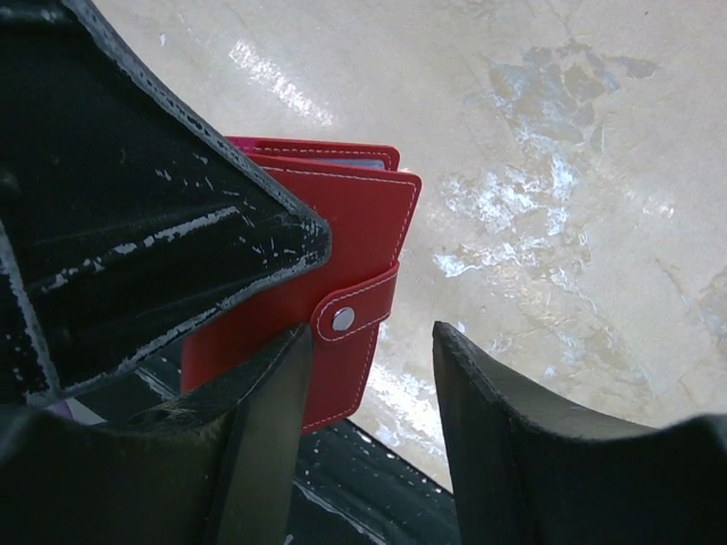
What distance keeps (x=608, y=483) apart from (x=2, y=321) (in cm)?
8.5

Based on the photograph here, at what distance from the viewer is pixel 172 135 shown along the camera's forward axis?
8.9cm

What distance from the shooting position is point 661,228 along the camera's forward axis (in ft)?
1.055

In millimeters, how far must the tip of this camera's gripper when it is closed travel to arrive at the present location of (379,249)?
29

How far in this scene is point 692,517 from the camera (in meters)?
0.034

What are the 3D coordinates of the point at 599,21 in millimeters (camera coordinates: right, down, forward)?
(156, -178, 304)

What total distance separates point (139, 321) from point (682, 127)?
365 mm

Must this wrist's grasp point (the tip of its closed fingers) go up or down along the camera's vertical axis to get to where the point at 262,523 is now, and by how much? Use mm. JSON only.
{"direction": "down", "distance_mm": 31}

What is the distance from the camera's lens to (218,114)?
0.314 meters

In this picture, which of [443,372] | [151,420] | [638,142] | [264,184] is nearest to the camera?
[151,420]

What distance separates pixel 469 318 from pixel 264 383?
258mm

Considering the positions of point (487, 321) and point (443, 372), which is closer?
point (443, 372)

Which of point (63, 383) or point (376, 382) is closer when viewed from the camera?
point (63, 383)

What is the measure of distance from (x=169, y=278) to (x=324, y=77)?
0.831ft

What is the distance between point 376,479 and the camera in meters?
0.344

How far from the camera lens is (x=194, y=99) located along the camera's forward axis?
31.2 cm

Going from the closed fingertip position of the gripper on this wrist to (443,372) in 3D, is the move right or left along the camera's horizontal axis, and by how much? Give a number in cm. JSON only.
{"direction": "right", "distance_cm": 2.2}

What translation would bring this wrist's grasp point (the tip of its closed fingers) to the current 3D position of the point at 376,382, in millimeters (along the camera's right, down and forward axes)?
(4, 60, 189)

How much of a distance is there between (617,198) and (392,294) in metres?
0.234

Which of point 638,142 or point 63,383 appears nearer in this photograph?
point 63,383

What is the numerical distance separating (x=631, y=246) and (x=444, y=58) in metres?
0.190

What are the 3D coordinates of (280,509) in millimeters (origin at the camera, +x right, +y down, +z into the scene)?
(-22, 54, 105)

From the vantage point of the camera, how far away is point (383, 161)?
147 millimetres

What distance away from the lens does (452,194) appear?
1.049 ft

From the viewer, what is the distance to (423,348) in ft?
1.097

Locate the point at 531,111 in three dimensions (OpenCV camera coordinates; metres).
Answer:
(0.111, -0.118, 0.312)

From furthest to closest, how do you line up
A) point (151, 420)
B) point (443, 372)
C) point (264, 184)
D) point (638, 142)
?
point (638, 142) > point (443, 372) > point (264, 184) > point (151, 420)
